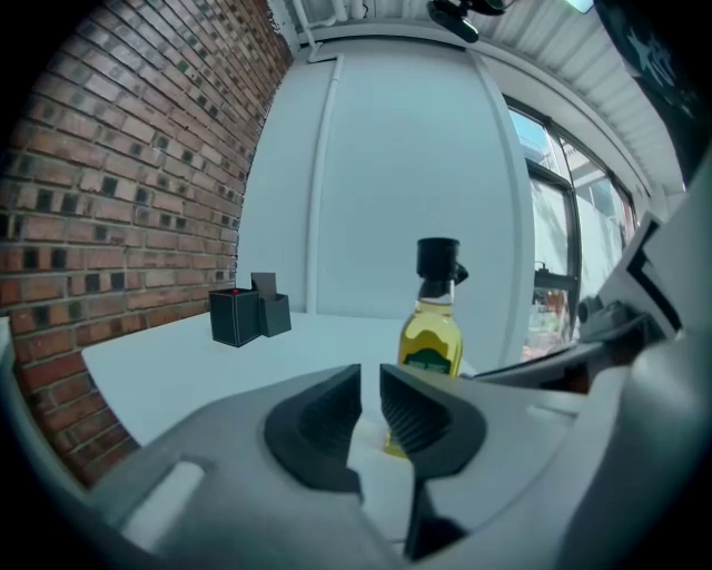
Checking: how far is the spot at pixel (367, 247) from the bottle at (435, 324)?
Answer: Around 53.8 cm
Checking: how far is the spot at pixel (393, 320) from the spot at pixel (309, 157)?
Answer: Around 76.3 cm
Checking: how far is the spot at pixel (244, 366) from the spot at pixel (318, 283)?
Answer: Around 42.9 cm
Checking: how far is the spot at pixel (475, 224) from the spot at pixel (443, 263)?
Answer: Around 64.9 cm
